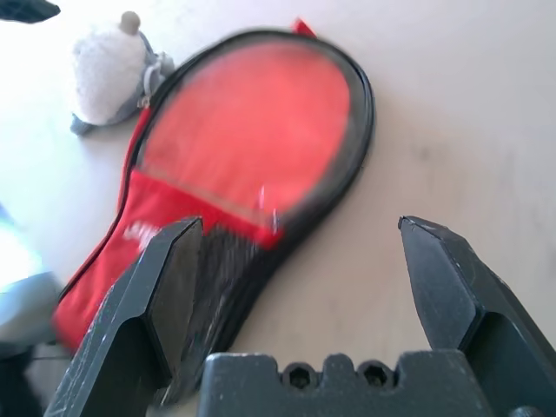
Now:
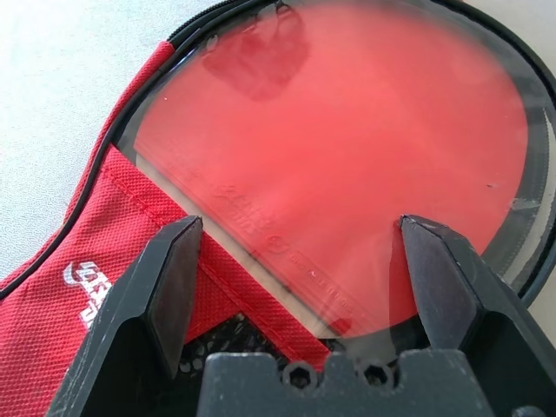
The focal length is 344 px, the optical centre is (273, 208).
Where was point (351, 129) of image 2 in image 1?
[269, 131]
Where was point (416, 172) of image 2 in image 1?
[306, 141]
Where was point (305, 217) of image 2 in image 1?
[256, 179]
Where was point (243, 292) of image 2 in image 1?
[233, 219]
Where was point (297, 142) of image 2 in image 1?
[244, 145]
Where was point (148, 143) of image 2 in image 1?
[166, 169]
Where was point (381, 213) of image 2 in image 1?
[293, 165]
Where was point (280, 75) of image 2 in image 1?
[227, 115]
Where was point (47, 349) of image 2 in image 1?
hidden
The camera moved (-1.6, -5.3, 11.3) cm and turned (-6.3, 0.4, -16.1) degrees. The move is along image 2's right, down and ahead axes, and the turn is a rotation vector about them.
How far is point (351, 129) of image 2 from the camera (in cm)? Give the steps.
In image 1: (269, 131)
Lens distortion: small
Without the rotation = (269, 131) rotated by (6.3, -0.4, 16.1) degrees = (294, 92)
Parallax in x = 294 − 351 = -57 px
Pixels from centre = 294 − 273 = 21 px
Depth = (focal length × move right − pixels from centre × move ahead) ÷ parallax = (344 × (-1.6) − 21 × 11.3) ÷ (-57) = (-550.4 − 237.3) ÷ (-57) = -787.7 ÷ (-57) = 13.8 cm
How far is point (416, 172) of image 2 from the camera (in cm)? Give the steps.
In image 1: (306, 141)
Lens distortion: small
Without the rotation = (306, 141) rotated by (6.3, -0.4, 16.1) degrees = (328, 113)
Parallax in x = 328 − 416 = -88 px
Pixels from centre = 328 − 273 = 55 px
Depth = (focal length × move right − pixels from centre × move ahead) ÷ parallax = (344 × (-1.6) − 55 × 11.3) ÷ (-88) = (-550.4 − 621.5) ÷ (-88) = -1171.9 ÷ (-88) = 13.3 cm
